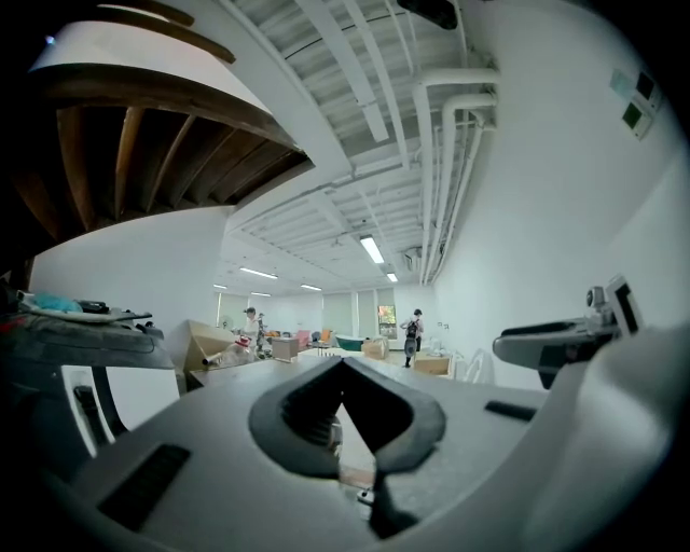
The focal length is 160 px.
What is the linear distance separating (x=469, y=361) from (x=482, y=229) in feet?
6.106

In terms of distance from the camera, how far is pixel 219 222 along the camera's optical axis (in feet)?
5.253

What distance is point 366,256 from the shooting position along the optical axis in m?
3.349

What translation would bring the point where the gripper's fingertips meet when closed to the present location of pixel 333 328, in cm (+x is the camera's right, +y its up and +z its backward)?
(-35.9, -188.8, -580.1)

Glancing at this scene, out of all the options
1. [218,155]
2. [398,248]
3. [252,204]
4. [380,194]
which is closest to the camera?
[218,155]

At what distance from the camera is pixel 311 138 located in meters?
0.936

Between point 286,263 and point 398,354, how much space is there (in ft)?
15.867

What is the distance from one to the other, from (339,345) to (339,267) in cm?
306.8

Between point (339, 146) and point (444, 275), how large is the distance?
357.2 centimetres

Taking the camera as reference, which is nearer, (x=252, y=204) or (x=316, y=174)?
(x=316, y=174)

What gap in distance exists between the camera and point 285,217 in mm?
2249

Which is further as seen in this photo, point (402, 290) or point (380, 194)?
point (402, 290)

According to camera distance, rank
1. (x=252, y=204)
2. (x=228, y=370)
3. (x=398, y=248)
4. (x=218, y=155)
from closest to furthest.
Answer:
(x=228, y=370) → (x=218, y=155) → (x=252, y=204) → (x=398, y=248)

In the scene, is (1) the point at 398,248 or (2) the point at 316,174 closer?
(2) the point at 316,174

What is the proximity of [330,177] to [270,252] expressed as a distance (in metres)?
2.263

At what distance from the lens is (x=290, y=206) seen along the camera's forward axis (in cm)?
203.0

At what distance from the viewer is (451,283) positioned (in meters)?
2.912

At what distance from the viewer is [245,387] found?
546 millimetres

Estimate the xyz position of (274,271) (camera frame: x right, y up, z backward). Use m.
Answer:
(-2.071, 0.166, -4.677)

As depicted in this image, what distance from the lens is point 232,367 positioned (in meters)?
0.768

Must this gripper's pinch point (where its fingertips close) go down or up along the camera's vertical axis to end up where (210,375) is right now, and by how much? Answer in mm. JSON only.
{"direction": "down", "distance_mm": 429}

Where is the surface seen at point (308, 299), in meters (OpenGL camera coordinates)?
(-1.329, -0.880, -6.197)

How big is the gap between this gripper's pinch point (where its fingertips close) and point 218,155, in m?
1.469

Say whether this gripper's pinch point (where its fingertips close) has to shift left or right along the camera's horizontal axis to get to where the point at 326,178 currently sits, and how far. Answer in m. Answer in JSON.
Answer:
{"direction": "left", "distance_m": 0.161}

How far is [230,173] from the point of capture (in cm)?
100.2

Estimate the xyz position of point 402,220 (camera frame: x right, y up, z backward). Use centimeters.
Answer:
(94.6, 89.4, -241.5)

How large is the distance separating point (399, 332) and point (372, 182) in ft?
16.351
